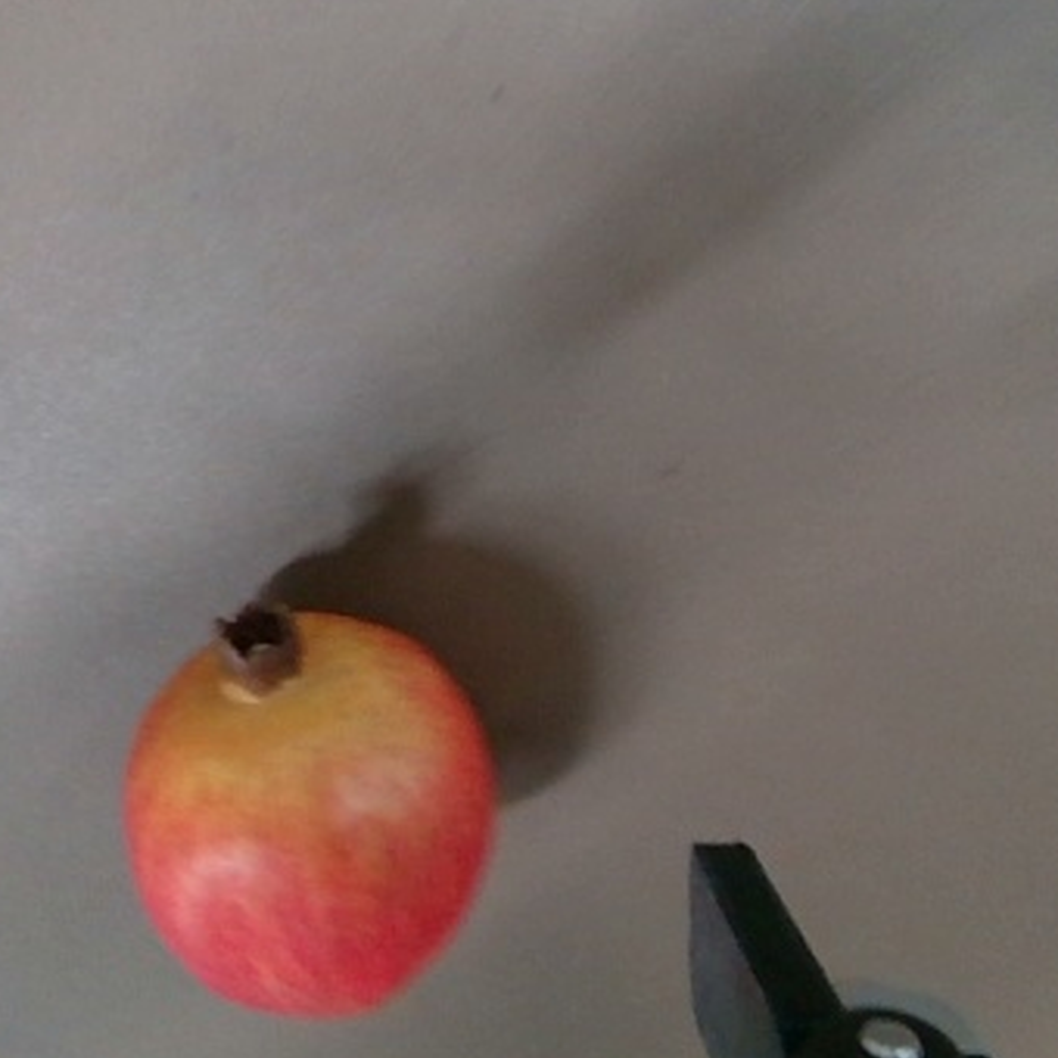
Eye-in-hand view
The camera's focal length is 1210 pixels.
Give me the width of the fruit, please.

2.9 in

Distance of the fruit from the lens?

8.5 in

